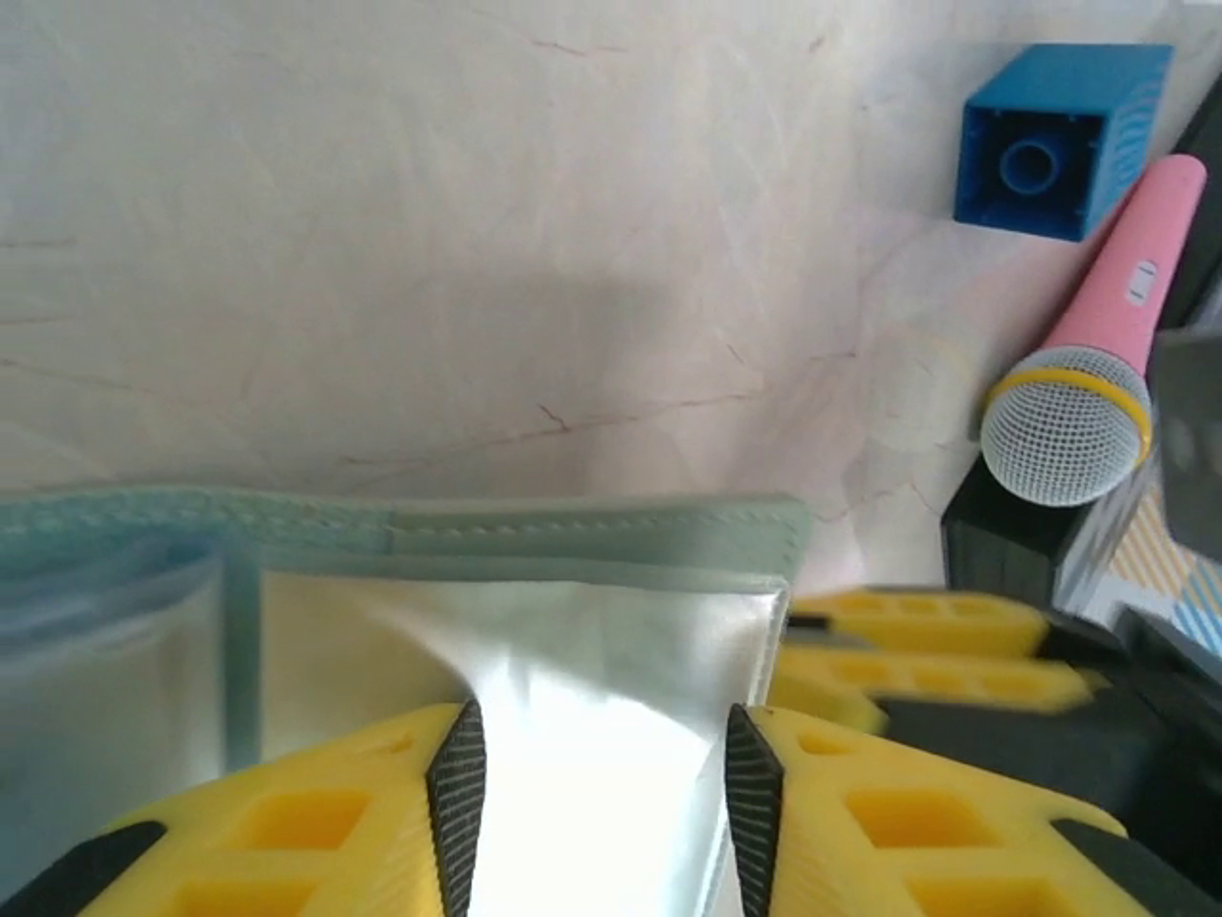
Moving at the same steady speed straight from the camera, which could the gripper reach last, the pink microphone at column 1066, row 425 or the blue block at column 1058, row 125? Answer: The pink microphone.
Which fits the blank to make this true, farther from or closer to: 'the pink microphone at column 1066, row 425 is ___ the camera than the blue block at column 1058, row 125'? Answer: Farther from.
